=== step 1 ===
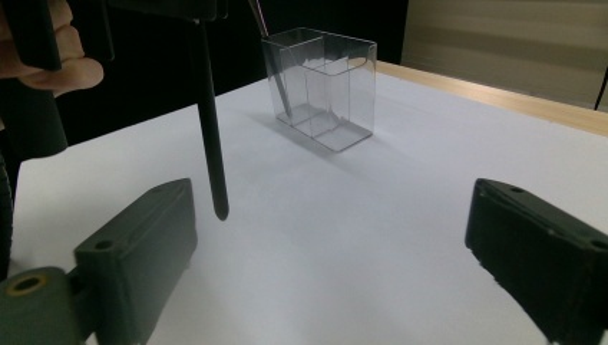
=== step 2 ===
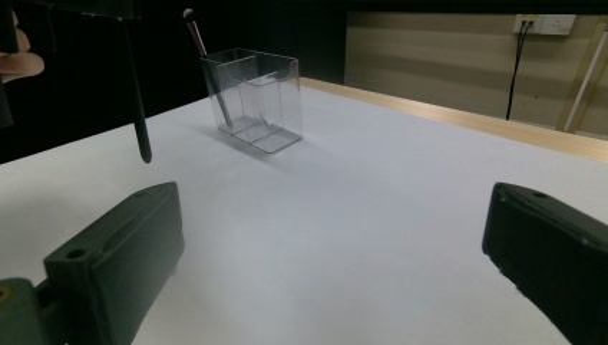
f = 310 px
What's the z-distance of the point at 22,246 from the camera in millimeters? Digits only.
277
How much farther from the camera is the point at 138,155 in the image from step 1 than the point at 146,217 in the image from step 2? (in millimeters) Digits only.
309
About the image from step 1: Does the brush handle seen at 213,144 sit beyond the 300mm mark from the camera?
no
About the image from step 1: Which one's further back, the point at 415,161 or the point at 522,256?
point at 415,161
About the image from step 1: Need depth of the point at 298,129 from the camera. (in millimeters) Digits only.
371
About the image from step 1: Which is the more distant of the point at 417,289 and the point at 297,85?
point at 297,85
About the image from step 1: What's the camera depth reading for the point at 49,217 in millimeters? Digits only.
303
